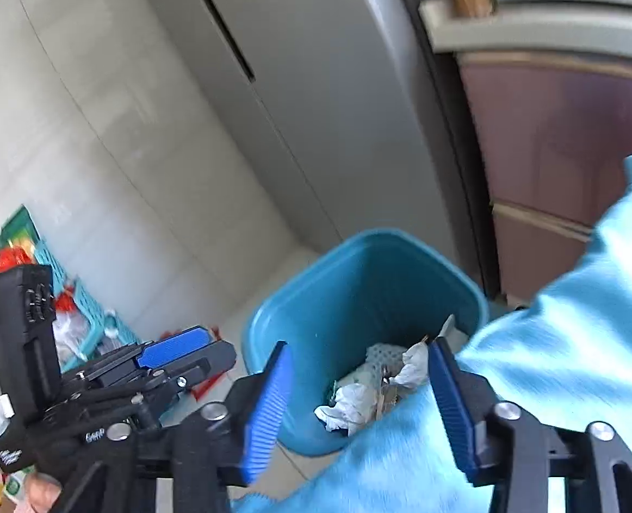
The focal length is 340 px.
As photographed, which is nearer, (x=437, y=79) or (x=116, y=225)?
(x=437, y=79)

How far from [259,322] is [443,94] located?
497 millimetres

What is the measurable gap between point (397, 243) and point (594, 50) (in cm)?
38.4

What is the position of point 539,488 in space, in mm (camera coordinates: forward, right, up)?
(41, 41, -44)

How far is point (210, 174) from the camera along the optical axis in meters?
1.25

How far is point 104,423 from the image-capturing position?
123 mm

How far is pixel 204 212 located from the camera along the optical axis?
128.1cm

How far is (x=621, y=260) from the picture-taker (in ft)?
0.42

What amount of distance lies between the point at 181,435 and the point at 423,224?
2.382 feet

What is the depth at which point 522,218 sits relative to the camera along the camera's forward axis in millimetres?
579

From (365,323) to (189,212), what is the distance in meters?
1.03

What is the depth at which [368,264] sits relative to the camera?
37.9 cm

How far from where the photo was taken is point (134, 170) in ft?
3.49

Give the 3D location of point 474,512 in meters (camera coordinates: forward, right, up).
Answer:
(0.101, 0.065, -0.112)

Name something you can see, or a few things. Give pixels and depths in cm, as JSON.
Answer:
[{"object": "bright turquoise cloth", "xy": [601, 380], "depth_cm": 10.8}, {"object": "small turquoise lattice crate", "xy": [84, 304], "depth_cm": 92.4}]

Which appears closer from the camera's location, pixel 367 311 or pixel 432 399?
pixel 432 399

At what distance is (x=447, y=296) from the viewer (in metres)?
0.30

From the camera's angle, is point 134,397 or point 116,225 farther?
point 116,225
